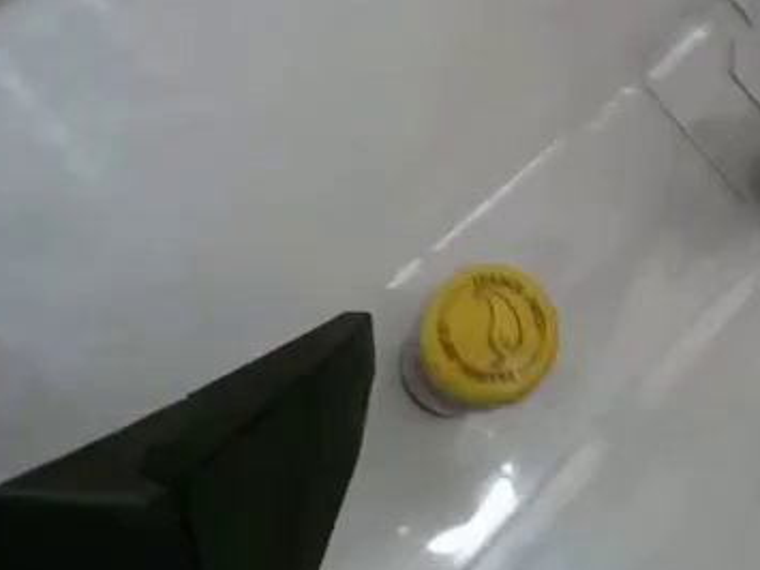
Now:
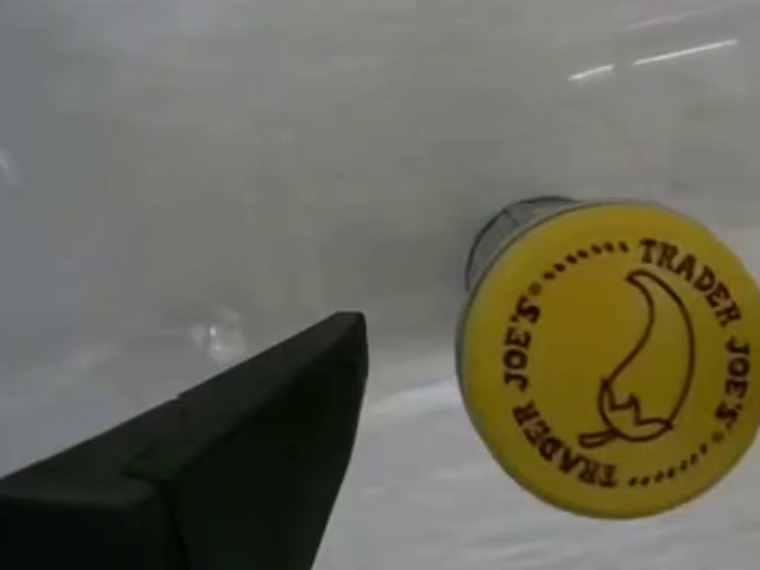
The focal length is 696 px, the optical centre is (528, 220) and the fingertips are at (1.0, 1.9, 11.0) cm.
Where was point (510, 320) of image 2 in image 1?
[437, 322]
